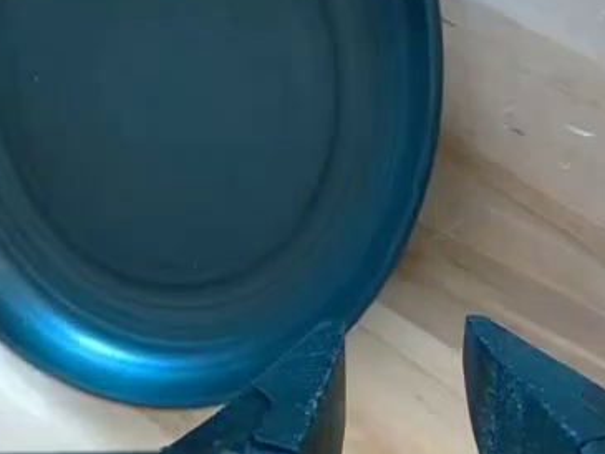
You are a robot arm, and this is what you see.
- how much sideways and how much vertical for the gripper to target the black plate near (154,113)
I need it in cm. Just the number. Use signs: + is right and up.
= (-7.5, 3.6)
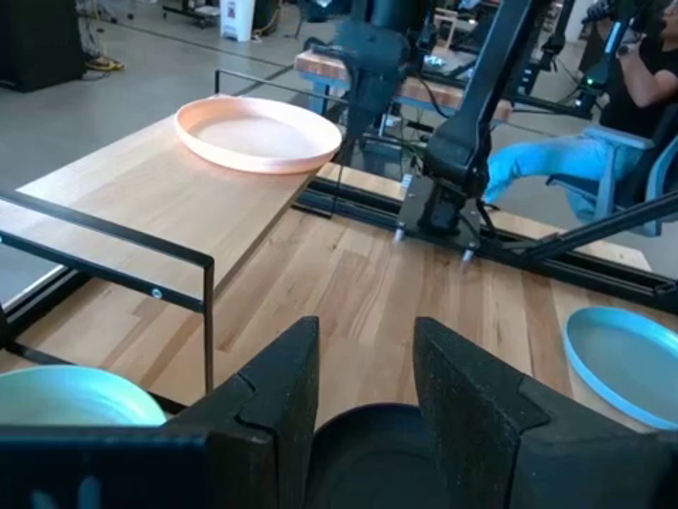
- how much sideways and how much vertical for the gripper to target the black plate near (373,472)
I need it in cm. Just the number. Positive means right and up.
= (2.4, -23.7)
